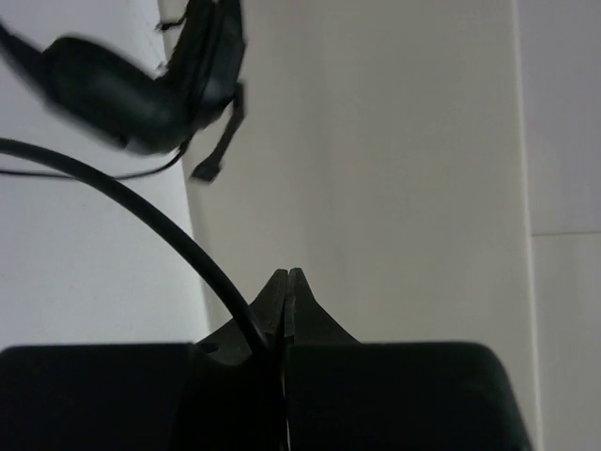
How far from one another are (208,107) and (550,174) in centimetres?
44.8

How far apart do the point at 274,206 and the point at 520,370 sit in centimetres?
44.3

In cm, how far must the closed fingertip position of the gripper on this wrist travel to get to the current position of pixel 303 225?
46.6

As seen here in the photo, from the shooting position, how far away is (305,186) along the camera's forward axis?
599 mm

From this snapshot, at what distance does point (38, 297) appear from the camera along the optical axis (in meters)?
0.44

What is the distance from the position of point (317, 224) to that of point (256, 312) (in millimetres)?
509

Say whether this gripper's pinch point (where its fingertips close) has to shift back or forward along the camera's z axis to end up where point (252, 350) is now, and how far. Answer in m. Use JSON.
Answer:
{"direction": "back", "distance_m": 0.078}

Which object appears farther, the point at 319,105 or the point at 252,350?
the point at 319,105

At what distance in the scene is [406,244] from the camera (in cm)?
55.1

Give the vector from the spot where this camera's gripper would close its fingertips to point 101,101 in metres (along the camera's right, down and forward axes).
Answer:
(-0.110, -0.092, 0.062)

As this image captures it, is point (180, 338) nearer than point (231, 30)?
No

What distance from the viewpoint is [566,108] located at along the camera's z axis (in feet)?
1.49

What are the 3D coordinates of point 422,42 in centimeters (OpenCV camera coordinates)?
(16.0, -24.8, 49.1)

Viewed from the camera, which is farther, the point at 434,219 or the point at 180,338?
the point at 180,338

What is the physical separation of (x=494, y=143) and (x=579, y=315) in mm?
257

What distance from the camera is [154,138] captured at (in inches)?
9.07

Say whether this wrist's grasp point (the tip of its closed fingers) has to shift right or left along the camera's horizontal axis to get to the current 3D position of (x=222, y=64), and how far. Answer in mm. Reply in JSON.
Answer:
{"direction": "left", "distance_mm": 47}

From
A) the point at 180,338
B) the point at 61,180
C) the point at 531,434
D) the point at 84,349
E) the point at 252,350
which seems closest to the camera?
the point at 84,349

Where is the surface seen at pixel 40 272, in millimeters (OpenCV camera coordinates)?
(-319, 54, 448)

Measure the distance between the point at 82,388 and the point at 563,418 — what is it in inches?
26.57

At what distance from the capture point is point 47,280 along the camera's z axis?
454 millimetres

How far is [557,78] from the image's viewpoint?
452mm

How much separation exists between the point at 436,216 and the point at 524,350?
0.23 metres

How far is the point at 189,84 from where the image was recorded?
0.24 m

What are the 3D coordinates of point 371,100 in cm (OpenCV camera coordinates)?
(9.9, -18.4, 53.1)

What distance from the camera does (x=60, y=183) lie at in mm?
477

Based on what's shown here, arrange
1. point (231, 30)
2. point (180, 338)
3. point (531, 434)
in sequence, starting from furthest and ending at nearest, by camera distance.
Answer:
point (180, 338) → point (531, 434) → point (231, 30)
